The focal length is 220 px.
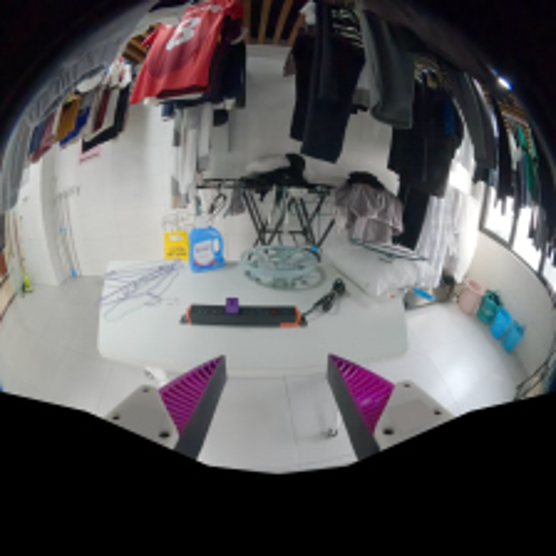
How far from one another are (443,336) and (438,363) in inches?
18.40

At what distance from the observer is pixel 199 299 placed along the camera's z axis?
0.719 metres

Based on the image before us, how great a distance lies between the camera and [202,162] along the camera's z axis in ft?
3.669

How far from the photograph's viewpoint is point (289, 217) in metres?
1.978

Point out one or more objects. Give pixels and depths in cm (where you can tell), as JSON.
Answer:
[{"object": "white bench", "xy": [150, 336], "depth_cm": 52.2}, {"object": "wire-frame rack", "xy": [279, 229]}]

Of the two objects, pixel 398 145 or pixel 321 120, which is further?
pixel 398 145

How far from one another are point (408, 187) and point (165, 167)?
6.824 feet

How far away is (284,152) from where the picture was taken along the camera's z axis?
1684 mm

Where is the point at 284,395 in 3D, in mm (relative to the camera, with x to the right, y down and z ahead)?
(37, 728, 1191)

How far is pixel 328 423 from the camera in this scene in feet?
3.338

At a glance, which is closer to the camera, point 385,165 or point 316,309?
point 316,309

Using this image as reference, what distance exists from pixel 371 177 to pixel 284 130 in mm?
847

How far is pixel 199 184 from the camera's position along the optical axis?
125.3 cm

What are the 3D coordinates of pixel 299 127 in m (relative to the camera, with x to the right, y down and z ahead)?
(0.131, -0.936, 1.123)

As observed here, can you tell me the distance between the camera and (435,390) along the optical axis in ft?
3.747

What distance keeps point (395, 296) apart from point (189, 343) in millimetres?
787

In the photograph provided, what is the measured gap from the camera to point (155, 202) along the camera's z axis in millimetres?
1722

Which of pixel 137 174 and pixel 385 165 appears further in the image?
pixel 385 165
